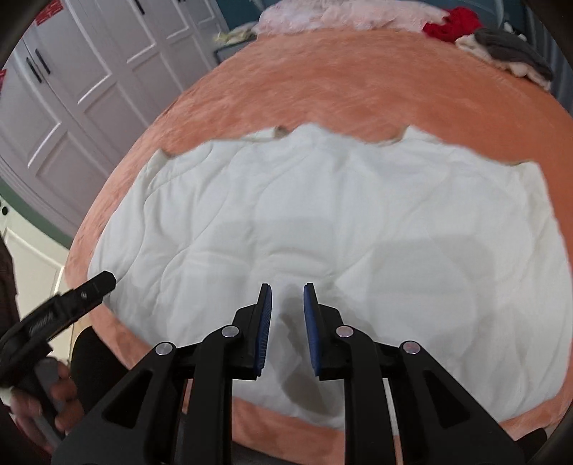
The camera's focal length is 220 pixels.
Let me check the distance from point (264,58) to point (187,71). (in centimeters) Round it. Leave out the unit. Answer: 101
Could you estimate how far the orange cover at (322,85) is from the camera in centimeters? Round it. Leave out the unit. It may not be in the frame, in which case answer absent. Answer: 39
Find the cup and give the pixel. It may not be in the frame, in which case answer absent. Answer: absent
